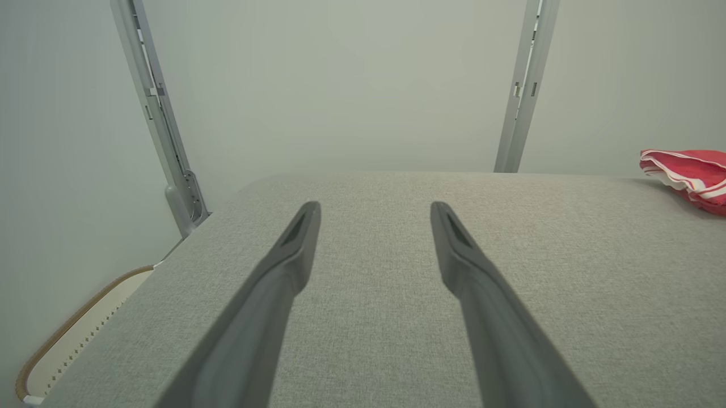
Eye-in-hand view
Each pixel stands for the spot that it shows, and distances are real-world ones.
> I want to know how far pixel (x=624, y=266) is from pixel (x=74, y=103).
0.874 meters.
> What's the distance from my viewpoint to pixel (x=249, y=102)?
0.770 meters.
> Give me the range from the camera to pixel (x=360, y=94).
0.746 meters.
